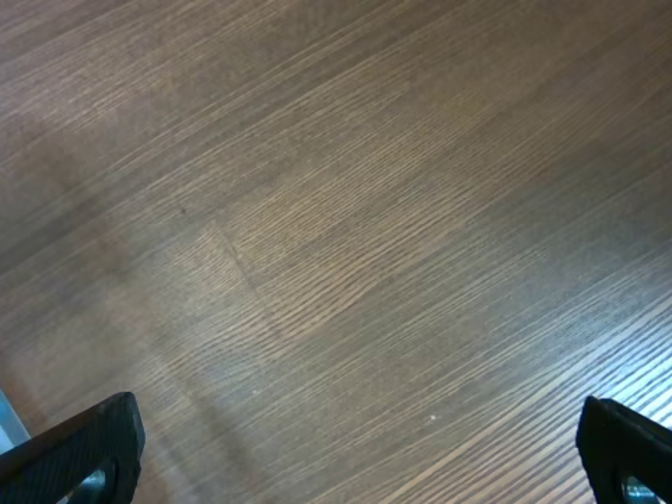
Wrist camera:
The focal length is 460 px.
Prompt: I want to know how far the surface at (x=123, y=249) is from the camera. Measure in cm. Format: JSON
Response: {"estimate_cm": 32.1}

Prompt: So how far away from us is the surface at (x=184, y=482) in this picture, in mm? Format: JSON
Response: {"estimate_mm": 307}

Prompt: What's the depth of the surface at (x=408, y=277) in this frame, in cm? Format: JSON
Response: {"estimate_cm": 30.8}

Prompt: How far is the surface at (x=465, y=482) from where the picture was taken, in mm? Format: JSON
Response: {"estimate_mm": 296}

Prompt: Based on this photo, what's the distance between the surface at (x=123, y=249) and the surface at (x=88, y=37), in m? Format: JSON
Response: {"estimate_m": 0.155}

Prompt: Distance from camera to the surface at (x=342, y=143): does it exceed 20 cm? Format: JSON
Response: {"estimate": true}

